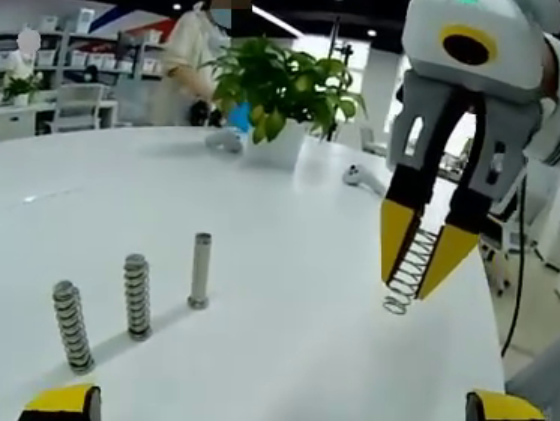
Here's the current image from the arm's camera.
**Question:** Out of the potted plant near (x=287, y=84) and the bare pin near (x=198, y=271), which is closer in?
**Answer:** bare pin

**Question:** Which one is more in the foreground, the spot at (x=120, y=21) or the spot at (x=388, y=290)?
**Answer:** spot at (x=388, y=290)

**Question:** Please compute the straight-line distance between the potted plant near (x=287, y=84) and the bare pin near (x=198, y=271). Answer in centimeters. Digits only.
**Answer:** 57.8

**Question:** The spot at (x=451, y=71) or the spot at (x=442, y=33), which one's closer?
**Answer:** spot at (x=442, y=33)

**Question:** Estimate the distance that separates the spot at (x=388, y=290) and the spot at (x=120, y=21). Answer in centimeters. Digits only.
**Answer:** 644.6

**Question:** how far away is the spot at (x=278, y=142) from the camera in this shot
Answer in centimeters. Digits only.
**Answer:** 77.3

